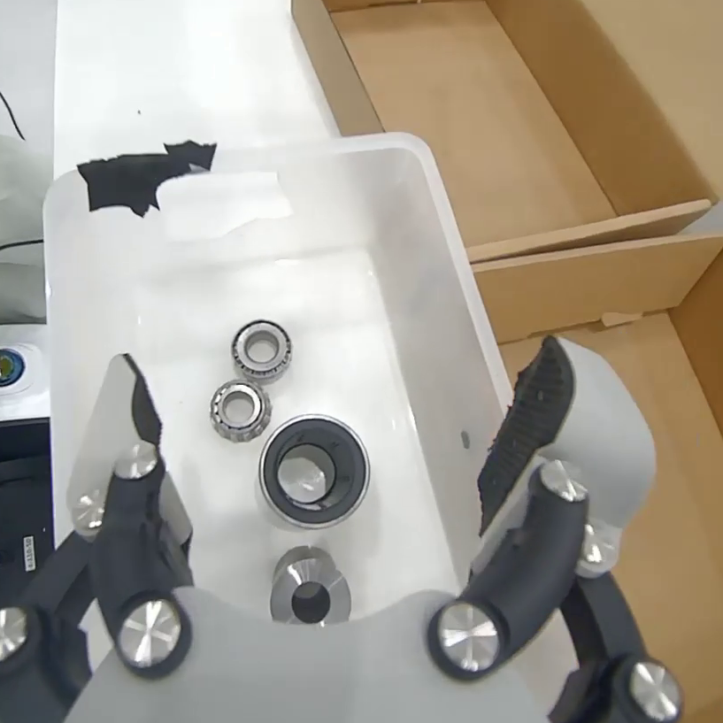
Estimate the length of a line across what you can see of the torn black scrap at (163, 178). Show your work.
Physical size ~ 6.2 cm
Endpoints: (89, 195), (210, 168)
Size in pixels = sqrt((210 - 89)**2 + (195 - 168)**2) = 124 px
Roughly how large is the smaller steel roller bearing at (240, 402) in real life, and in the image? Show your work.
Physical size ~ 3.6 cm
Endpoints: (240, 380), (240, 441)
Size in pixels = 441 - 380 = 61 px
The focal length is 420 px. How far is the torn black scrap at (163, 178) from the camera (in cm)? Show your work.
Distance = focal length * physical size / size in pixels = 420 * 6.2 / 124 = 21.0 cm
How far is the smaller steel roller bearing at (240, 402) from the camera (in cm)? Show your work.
Distance = focal length * physical size / size in pixels = 420 * 3.6 / 61 = 24.8 cm
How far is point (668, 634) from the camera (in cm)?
23.9
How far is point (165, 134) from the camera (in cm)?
32.8
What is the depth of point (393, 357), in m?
0.28
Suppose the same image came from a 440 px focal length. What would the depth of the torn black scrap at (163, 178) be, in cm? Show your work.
Distance = focal length * physical size / size in pixels = 440 * 6.2 / 124 = 22.0 cm
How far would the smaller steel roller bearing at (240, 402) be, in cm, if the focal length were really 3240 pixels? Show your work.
Distance = focal length * physical size / size in pixels = 3240 * 3.6 / 61 = 191.2 cm
